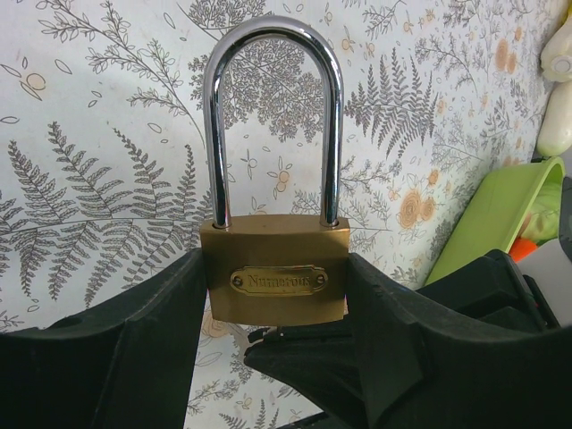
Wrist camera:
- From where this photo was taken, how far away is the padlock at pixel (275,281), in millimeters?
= 136
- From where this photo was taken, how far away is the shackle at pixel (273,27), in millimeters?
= 101
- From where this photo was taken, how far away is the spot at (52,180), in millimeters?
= 175
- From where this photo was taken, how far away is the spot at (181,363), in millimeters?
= 112
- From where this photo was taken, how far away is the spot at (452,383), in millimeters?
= 58
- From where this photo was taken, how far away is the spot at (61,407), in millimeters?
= 56
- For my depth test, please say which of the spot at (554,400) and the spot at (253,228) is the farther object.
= spot at (253,228)
